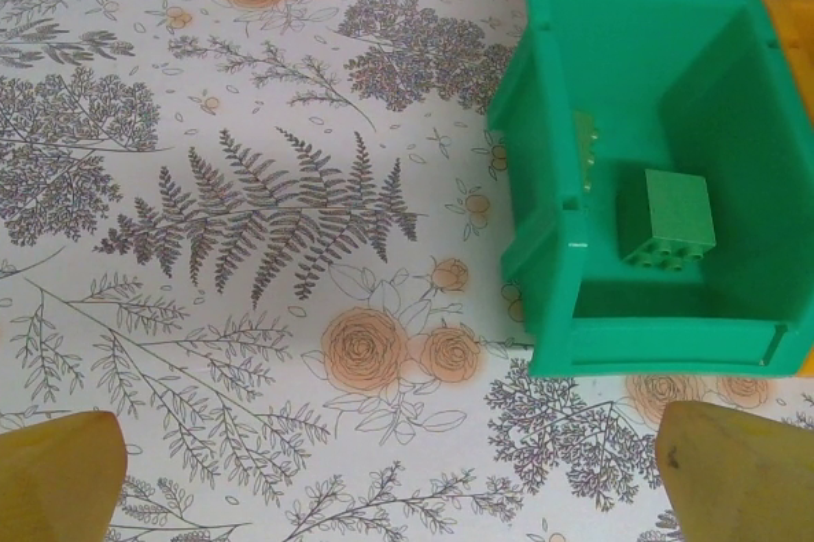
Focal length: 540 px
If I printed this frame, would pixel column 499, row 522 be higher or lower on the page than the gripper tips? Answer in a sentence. Pixel column 499, row 522 is lower in the frame.
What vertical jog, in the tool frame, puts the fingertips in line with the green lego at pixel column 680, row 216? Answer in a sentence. The TCP, moving up or down in gripper coordinates to center on the green lego at pixel column 680, row 216, needs to go 3.1 cm down.
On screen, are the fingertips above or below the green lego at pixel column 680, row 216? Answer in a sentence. In the image, the fingertips are below the green lego at pixel column 680, row 216.
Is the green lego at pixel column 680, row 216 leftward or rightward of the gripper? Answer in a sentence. Relative to my fingers, the green lego at pixel column 680, row 216 is on my right.
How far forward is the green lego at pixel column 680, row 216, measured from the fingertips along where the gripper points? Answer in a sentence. The approach depth from the fingertips to the green lego at pixel column 680, row 216 is about 16.8 cm.
